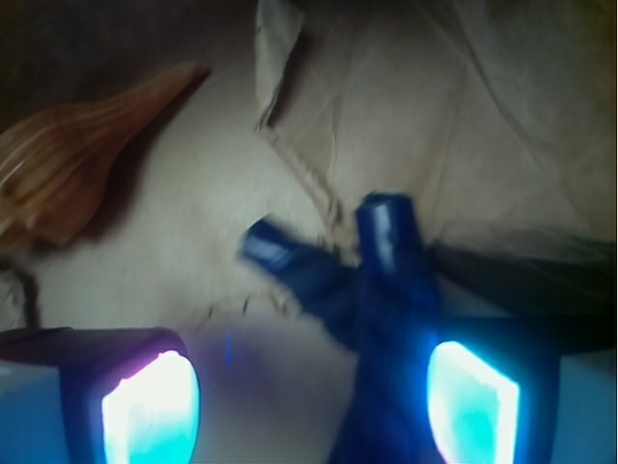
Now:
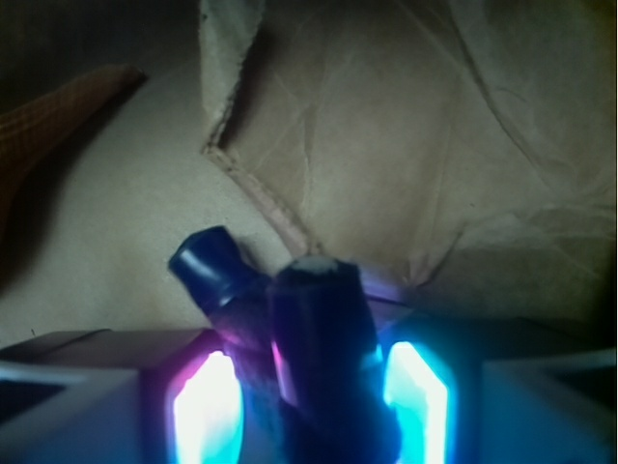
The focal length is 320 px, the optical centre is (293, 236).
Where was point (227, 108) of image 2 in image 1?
[274, 97]
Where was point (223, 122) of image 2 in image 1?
[271, 107]
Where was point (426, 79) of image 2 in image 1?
[436, 71]
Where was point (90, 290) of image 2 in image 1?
[167, 238]
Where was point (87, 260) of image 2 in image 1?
[165, 216]
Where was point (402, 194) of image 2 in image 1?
[410, 167]
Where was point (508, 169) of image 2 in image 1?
[503, 147]
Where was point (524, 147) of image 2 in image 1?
[519, 128]
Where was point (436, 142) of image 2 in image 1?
[442, 124]
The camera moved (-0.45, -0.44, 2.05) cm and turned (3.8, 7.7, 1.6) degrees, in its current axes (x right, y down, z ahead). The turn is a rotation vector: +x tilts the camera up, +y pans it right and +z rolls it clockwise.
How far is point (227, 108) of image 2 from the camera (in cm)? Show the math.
In image 1: (274, 97)
Lens distortion: small
With the camera's turn undone = (274, 97) rotated by (-3.8, -7.7, -1.6) degrees = (228, 121)
Parallax in y = 121 - 108 = 13 px
Pixels from centre = 121 - 236 = -115 px
Depth = (focal length * move down - pixels from centre * move ahead) / parallax = (320 * (-0.44) - (-115) * 2.05) / 13 = (-140.8 - (-235.75)) / 13 = 94.95 / 13 = 7.3 cm
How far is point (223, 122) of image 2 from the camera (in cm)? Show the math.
In image 1: (271, 107)
Lens distortion: small
With the camera's turn undone = (271, 107) rotated by (-3.8, -7.7, -1.6) degrees = (225, 130)
Parallax in y = 130 - 122 = 8 px, too small to triangulate
Depth by eye ~ 7.5 cm
